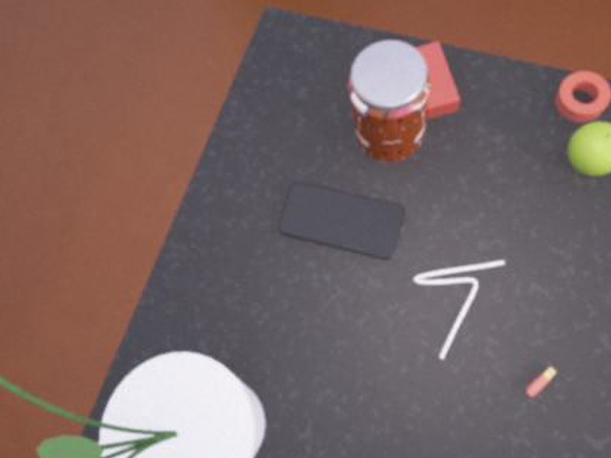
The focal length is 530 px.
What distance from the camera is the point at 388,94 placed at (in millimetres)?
547

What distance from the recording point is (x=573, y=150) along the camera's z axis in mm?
601

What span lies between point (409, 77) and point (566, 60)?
4.189 ft

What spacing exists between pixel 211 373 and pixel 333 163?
31.7 cm

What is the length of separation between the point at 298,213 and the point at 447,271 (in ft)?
0.645

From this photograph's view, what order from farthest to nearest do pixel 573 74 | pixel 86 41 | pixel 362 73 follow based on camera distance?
pixel 86 41, pixel 573 74, pixel 362 73

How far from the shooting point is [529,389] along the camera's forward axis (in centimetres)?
55.9

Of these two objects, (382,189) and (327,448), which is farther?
(382,189)

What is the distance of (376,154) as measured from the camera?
655mm

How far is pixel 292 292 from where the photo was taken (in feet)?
2.115

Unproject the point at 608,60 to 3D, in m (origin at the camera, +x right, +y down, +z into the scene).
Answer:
(0.906, -0.505, 1.549)

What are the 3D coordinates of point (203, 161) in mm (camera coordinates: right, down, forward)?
(-136, -91, 718)

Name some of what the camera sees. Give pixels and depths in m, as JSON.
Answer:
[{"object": "block", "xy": [440, 83], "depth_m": 0.667}, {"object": "jar", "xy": [389, 99], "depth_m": 0.545}]

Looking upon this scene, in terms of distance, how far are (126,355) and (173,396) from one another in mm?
185

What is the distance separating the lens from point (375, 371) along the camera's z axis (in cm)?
60.1

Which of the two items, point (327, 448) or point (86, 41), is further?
point (86, 41)

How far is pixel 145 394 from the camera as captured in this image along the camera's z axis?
50.2cm

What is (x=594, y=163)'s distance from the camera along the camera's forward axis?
58.6 cm
